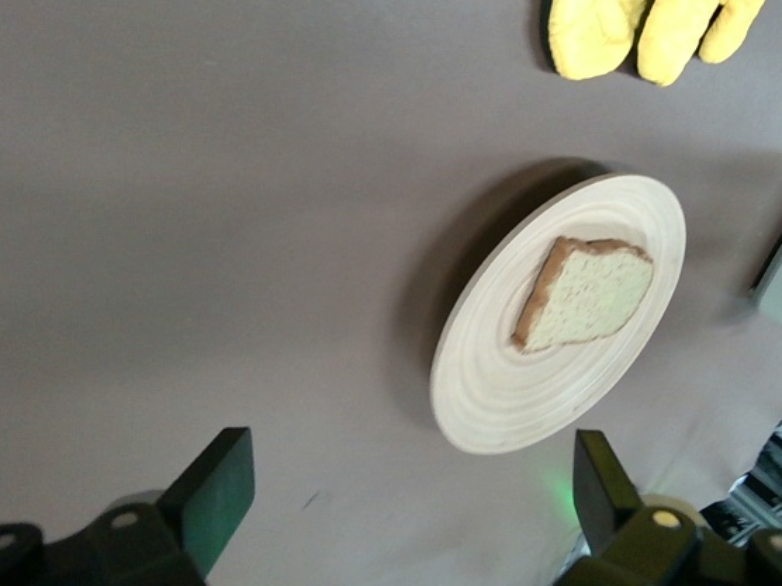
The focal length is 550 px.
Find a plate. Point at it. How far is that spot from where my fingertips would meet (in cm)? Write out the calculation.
Where the fingertips would meet: at (413, 460), depth ≈ 16.4 cm
Plate: at (501, 399), depth ≈ 52.6 cm
Ahead = object depth - fingertip depth = 52.6 - 16.4 = 36.2 cm
Right of the fingertips ≈ 6.2 cm
Down from the fingertips ≈ 7.8 cm
Distance = √(ahead² + right² + down²) = √(36.2² + 6.2² + 7.8²) = 37.5 cm
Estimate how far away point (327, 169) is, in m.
0.334
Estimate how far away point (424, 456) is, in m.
0.546
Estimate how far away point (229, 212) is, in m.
0.313
